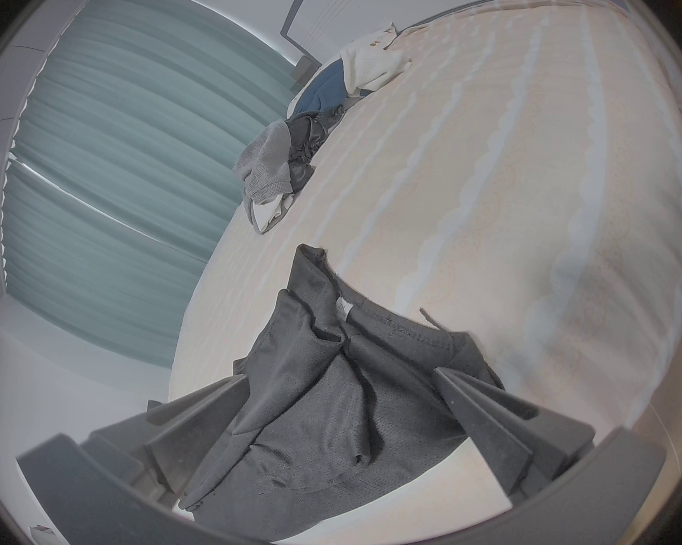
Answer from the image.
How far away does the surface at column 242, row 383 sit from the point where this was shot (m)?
0.08 m.

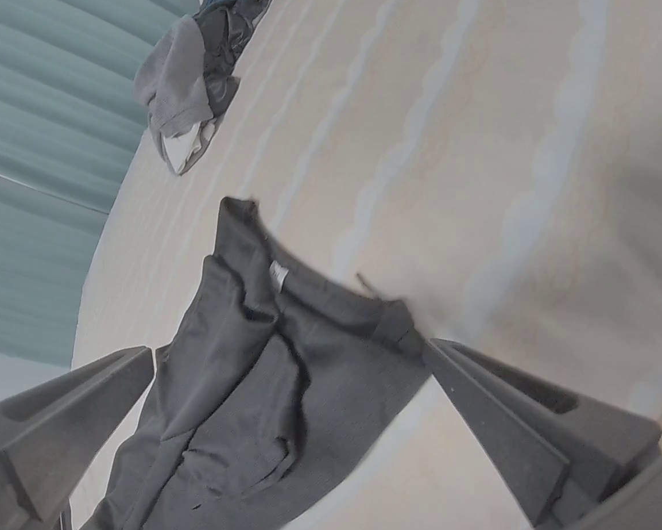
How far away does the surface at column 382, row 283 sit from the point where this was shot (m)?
0.15 m.

